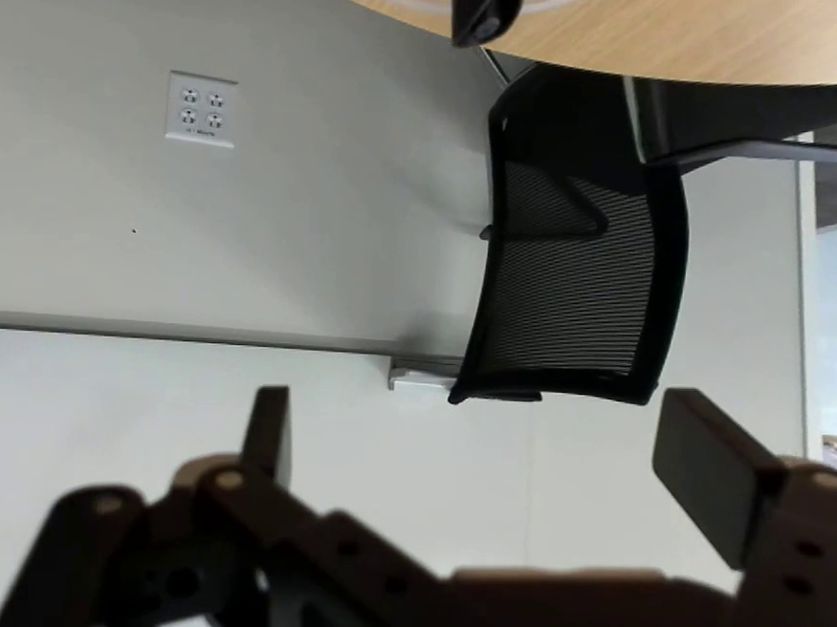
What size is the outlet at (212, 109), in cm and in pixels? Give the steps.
Physical size ≈ 11.8 cm
Edge pixels: (168, 106), (236, 112)
Size in the image = √((236 − 168)² + (112 − 106)²) = 68 px
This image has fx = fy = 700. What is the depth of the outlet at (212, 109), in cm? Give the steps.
Distance = focal length × physical size / size in the image = 700 × 11.8 / 68 = 121.5 cm
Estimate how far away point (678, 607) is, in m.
0.090
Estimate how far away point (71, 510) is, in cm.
10.5
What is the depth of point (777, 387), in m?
1.738
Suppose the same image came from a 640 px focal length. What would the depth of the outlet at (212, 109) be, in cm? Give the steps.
Distance = focal length × physical size / size in the image = 640 × 11.8 / 68 = 111.1 cm
